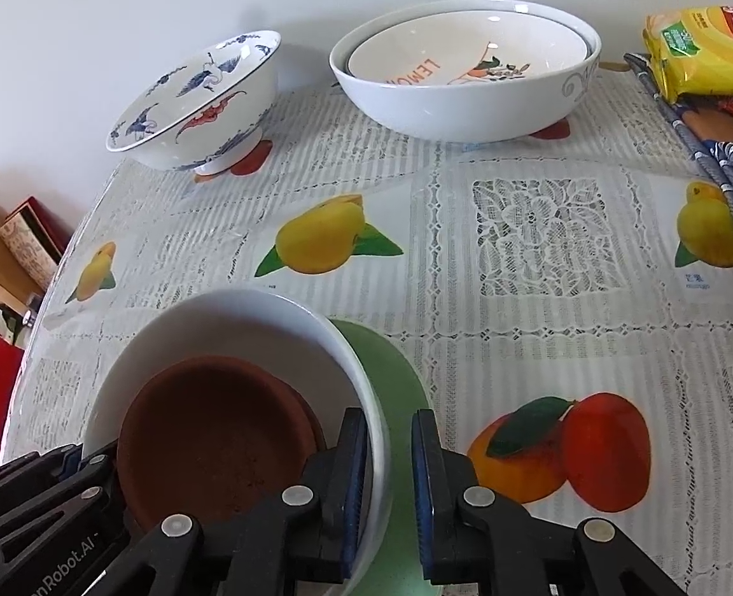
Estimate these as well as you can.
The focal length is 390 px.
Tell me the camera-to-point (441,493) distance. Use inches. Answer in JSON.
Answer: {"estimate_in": 3.0}
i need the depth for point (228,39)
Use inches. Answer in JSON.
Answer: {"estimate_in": 12.8}
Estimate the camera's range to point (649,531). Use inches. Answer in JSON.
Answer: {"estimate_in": 4.3}
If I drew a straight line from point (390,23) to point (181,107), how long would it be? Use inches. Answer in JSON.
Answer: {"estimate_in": 9.0}
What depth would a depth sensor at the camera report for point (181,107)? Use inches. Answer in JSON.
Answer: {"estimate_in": 13.7}
